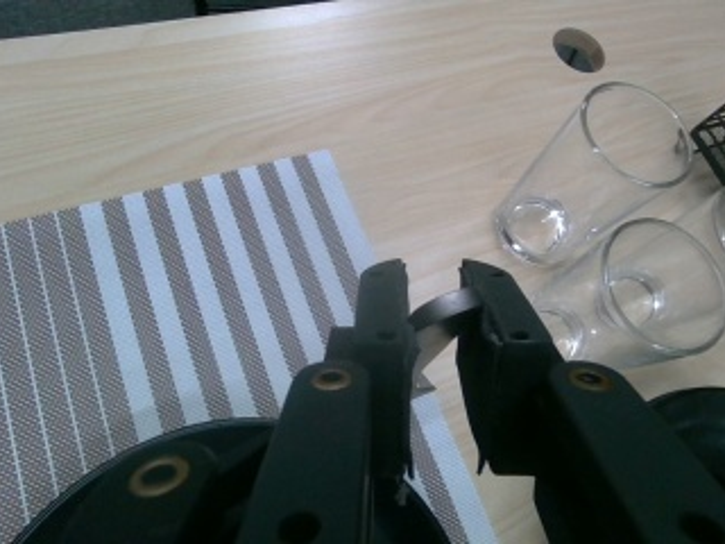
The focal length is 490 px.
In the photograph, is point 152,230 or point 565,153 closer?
point 565,153

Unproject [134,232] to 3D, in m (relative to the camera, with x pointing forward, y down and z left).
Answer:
(0.285, -0.022, 0.129)

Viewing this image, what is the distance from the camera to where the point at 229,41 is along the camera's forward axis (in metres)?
0.348

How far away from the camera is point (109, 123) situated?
0.307 meters

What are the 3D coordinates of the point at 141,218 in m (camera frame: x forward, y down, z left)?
(0.288, -0.031, 0.127)

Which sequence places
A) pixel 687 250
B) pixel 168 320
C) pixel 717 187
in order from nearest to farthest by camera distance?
1. pixel 687 250
2. pixel 168 320
3. pixel 717 187

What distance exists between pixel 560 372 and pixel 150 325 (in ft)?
0.790

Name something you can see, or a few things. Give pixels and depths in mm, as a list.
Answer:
- striped placemat [75,307]: 264 mm

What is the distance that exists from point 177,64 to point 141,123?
0.053 meters

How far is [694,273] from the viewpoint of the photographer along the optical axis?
22.1cm

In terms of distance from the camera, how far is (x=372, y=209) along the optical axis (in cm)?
31.8

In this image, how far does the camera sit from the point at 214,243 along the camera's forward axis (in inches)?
11.43

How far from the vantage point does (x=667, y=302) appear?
0.240 meters

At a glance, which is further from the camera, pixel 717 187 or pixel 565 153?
pixel 717 187

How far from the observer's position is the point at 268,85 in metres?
0.340

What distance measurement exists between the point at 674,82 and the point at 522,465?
0.466 meters

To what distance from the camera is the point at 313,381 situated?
7.3cm

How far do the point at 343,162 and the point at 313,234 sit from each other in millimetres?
58
